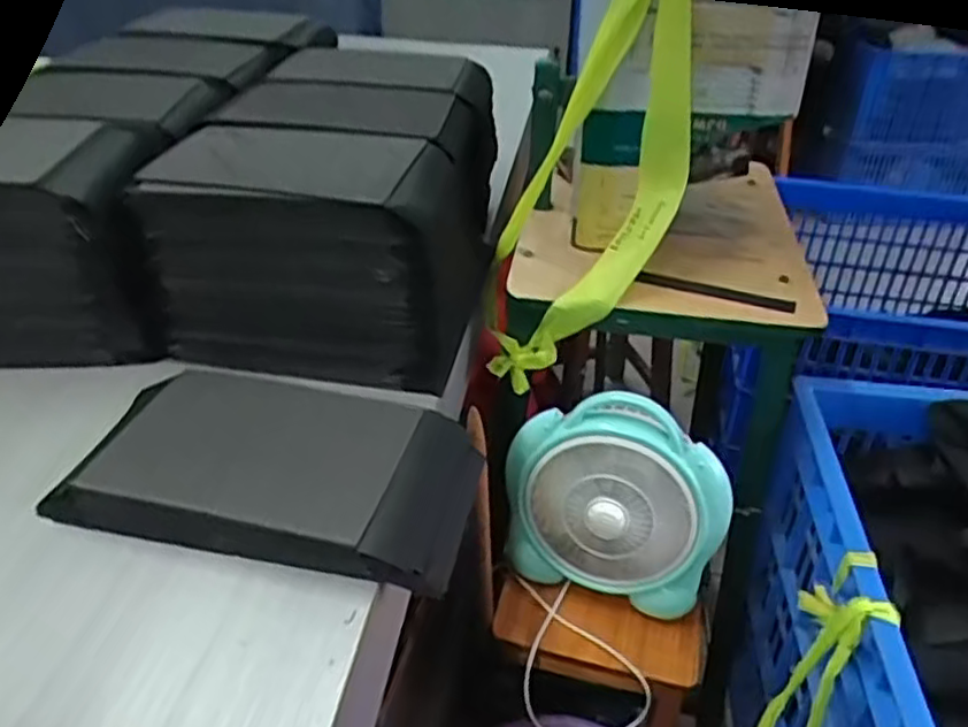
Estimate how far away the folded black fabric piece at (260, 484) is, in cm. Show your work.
Edge pixels: (46, 495), (451, 574)
Physical size ~ 31.9 cm
Apparent size = sqrt((451 - 46)**2 + (574 - 495)**2) = 413 px
Focal length ~ 790 px
Distance = focal length * physical size / apparent size = 790 * 31.9 / 413 = 61.0 cm
